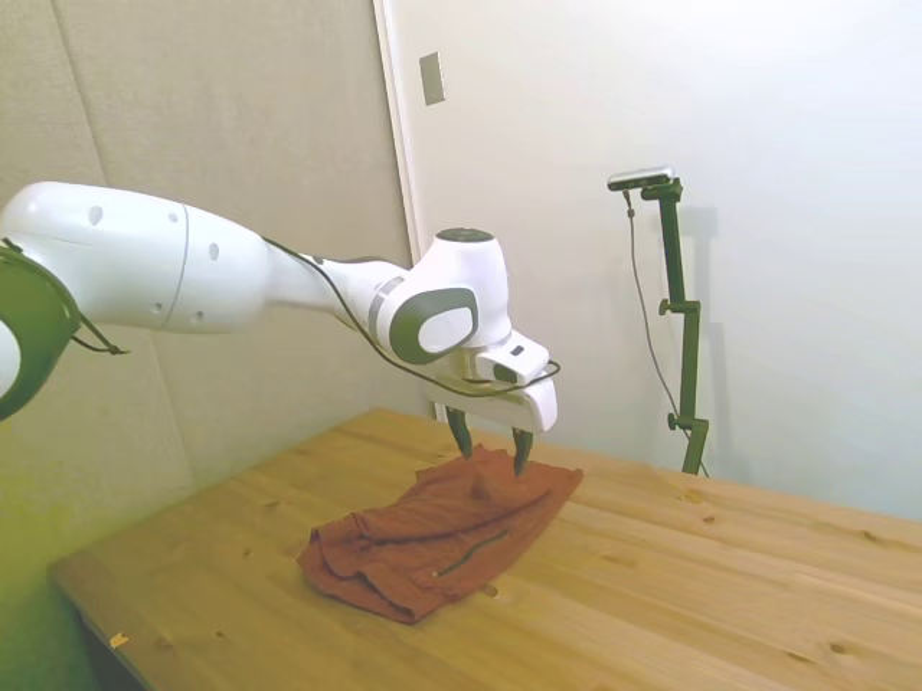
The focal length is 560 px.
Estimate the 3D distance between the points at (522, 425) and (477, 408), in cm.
6.5
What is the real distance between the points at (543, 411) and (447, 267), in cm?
21.3
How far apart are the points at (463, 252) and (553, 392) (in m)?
0.212
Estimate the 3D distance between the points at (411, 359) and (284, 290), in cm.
15.5
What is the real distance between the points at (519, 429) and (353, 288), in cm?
27.9
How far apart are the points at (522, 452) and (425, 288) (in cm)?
28.3
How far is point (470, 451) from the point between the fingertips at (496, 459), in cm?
4.1
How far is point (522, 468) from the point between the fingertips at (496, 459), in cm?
5.1
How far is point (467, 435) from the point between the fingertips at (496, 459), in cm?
5.5
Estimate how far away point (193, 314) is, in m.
0.451
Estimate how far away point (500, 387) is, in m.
0.716
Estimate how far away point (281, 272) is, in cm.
59.2
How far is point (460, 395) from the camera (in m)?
0.766
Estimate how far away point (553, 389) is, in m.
0.700
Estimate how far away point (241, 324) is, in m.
0.490
